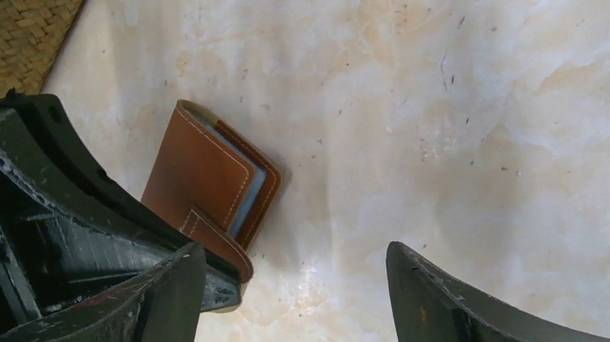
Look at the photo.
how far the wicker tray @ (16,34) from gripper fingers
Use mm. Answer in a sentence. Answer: The fingertips are 251 mm from the wicker tray.
